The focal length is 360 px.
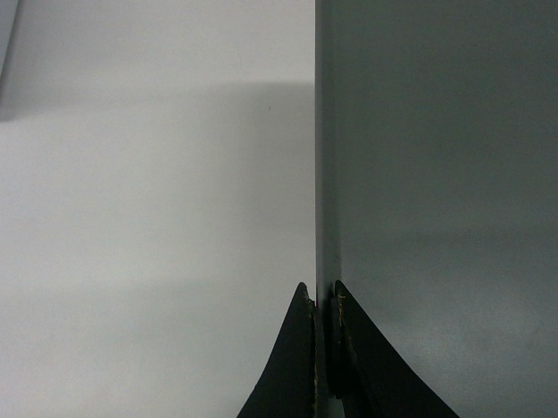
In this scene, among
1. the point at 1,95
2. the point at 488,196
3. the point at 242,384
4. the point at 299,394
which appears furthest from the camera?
the point at 1,95

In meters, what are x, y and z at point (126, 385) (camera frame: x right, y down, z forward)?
(-0.087, 0.101, 0.205)

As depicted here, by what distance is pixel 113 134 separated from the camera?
27.8 cm

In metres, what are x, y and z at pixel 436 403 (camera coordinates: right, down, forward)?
(0.027, 0.034, 0.061)

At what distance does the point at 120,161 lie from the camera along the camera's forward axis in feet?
0.879

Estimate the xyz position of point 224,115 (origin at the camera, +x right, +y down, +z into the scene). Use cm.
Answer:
(-4.2, -7.3, 28.5)

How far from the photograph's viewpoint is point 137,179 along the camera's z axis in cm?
26.2

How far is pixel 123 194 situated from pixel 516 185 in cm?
23.3

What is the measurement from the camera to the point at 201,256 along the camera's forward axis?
23.8 cm

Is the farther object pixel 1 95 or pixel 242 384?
pixel 1 95

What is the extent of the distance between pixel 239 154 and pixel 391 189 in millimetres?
168

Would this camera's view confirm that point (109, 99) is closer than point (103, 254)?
No

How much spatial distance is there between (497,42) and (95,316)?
0.823ft

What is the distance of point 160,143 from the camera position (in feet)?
0.902

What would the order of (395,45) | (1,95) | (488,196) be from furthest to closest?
(1,95), (395,45), (488,196)

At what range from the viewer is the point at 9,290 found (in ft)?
0.751

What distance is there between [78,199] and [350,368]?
0.241 meters

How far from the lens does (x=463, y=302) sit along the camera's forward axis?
0.107 metres

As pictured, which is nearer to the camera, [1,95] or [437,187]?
[437,187]

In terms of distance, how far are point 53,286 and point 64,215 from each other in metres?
0.049

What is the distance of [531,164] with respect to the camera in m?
0.123

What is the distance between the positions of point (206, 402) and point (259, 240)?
0.100 metres

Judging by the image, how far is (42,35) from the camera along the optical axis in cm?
31.7
